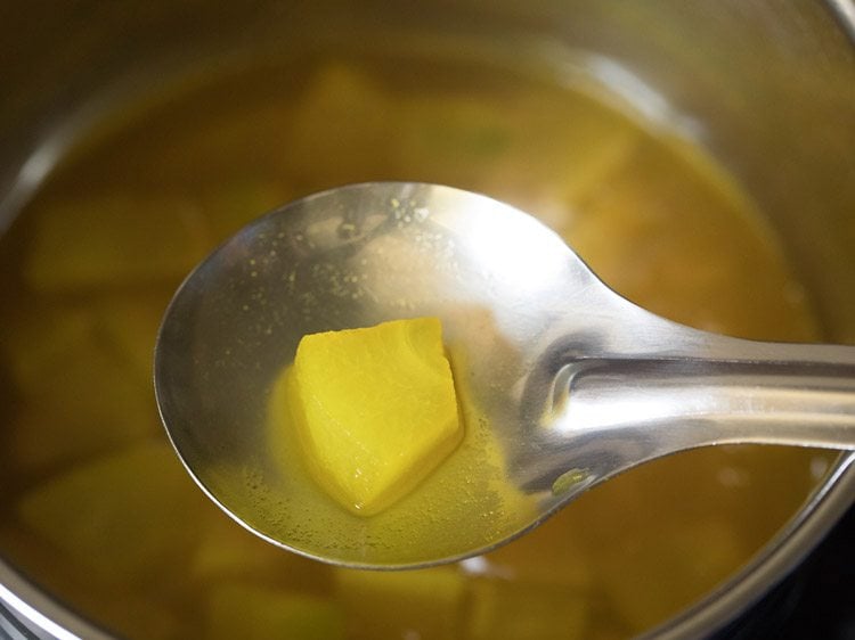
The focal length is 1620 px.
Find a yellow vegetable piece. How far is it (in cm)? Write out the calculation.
Position in the image: (374, 409)
Edge pixels: (360, 514), (385, 322)
Apparent span = √((385 − 360)² + (514 − 322)²) = 194 px
Physical span ≈ 2.4 cm
Depth = focal length × physical span ÷ apparent span = 1620 × 2.4 ÷ 194 = 20.0 cm
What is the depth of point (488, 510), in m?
0.201
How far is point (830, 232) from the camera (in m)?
0.270
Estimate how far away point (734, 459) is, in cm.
25.2
